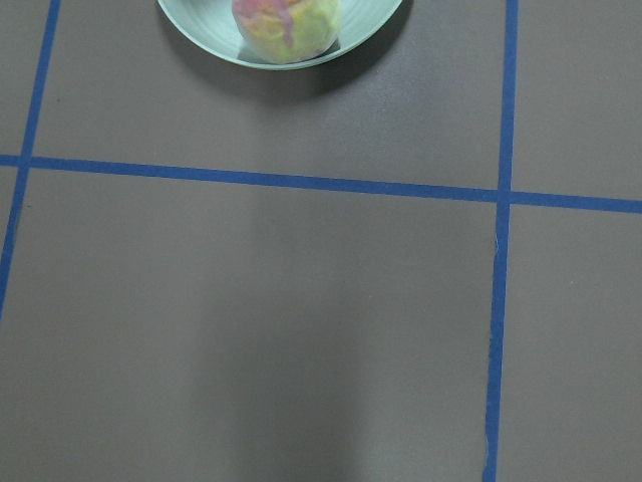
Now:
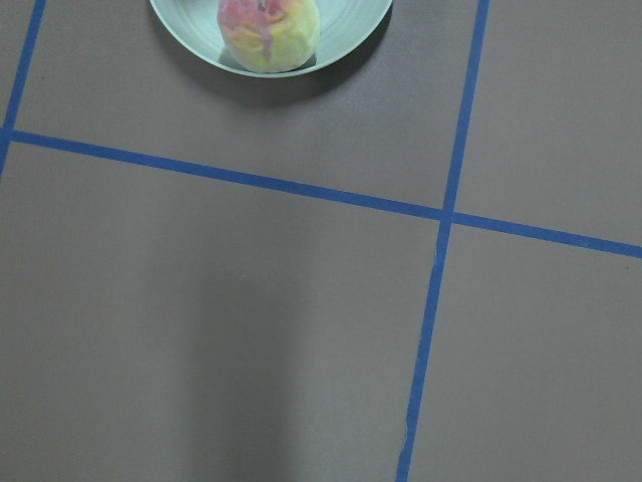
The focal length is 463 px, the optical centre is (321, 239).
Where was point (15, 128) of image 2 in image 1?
[33, 154]
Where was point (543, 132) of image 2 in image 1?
[599, 93]
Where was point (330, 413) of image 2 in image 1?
[397, 431]
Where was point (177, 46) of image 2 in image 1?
[192, 52]
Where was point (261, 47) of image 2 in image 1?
[281, 33]
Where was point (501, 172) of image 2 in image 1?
[558, 142]
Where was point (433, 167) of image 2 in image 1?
[481, 145]
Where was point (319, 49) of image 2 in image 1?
[342, 35]
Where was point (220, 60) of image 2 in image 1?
[239, 58]
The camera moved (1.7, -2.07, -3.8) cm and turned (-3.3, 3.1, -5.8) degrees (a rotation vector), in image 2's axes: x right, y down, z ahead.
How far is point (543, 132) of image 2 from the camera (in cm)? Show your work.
Same point in image 1: (599, 93)
Lens distortion: small
Without the rotation = (599, 93) rotated by (3.3, -3.1, 5.8) degrees = (585, 96)
Shift in x = 585 − 543 = 42 px
Pixels from centre = 585 − 321 = 264 px
Depth = (focal length × move right − pixels from centre × move ahead) ÷ shift = (463 × 1.7 − 264 × (-3.8)) ÷ 42 = (787.1 − (-1003.2)) ÷ 42 = 1790.3 ÷ 42 = 42.6 cm
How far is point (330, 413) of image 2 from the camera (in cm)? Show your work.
Same point in image 1: (397, 431)
Lens distortion: small
Without the rotation = (397, 431) rotated by (3.3, -3.1, 5.8) degrees = (352, 405)
Shift in x = 352 − 330 = 22 px
Pixels from centre = 352 − 321 = 31 px
Depth = (focal length × move right − pixels from centre × move ahead) ÷ shift = (463 × 1.7 − 31 × (-3.8)) ÷ 22 = (787.1 − (-117.8)) ÷ 22 = 904.9 ÷ 22 = 41.1 cm
